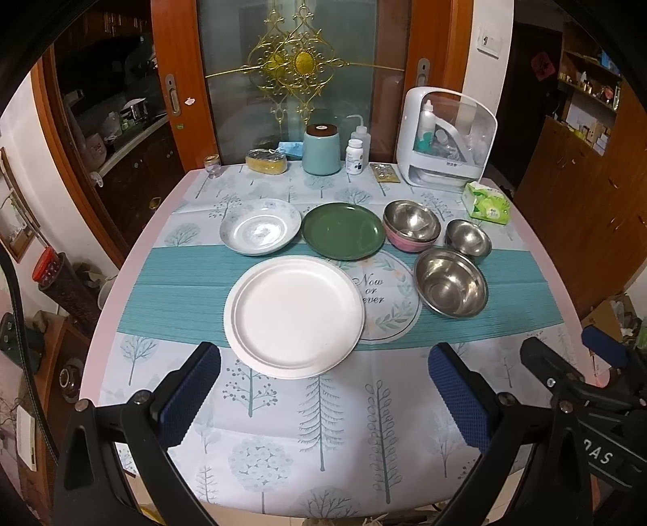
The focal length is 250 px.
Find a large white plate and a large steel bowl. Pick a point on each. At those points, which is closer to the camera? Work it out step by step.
Large white plate: pixel (293, 311), depth ≈ 40.8 cm
Large steel bowl: pixel (409, 219), depth ≈ 49.4 cm
Comparison: 40.8 < 49.4
Closer: large white plate
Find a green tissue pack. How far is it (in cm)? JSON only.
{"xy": [486, 203], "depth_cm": 54.9}
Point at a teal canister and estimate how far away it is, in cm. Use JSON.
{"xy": [322, 154], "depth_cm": 62.7}
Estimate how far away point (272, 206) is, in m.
0.559
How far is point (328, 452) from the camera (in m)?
0.272
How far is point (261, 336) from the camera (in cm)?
37.9
